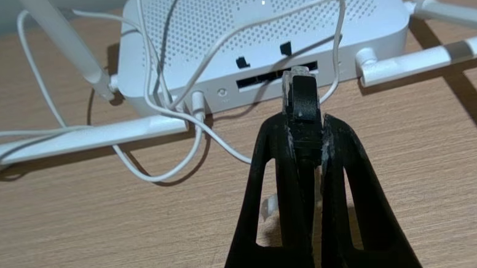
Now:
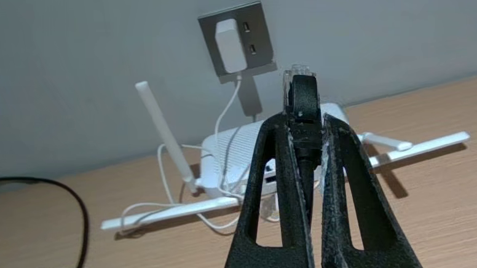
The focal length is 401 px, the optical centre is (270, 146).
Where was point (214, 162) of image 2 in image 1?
[142, 45]
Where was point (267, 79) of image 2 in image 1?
out of view
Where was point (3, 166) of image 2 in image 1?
out of view
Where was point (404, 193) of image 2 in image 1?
out of view
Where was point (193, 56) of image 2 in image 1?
out of view
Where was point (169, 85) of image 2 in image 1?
out of view
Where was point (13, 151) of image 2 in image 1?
out of view
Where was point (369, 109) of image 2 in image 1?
out of view
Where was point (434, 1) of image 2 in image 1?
out of view
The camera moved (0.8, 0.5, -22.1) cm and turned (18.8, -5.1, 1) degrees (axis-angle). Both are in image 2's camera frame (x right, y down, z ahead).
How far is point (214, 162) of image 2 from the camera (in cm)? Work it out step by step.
Same point in image 1: (142, 45)
Lens distortion: small
Without the rotation = (142, 45) rotated by (-18.8, 5.1, -1) degrees = (183, 181)
Parallax in x = 183 − 214 = -31 px
Pixels from centre = 183 − 270 = -87 px
Depth = (focal length × move right − pixels from centre × move ahead) / parallax = (401 × 0.8 − (-87) × (-22.1)) / (-31) = (320.8 − 1922.7) / (-31) = -1601.9 / (-31) = 51.7 cm
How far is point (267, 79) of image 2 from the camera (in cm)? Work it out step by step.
Same point in image 1: out of view, so can't triangulate
Depth ≈ 57.5 cm
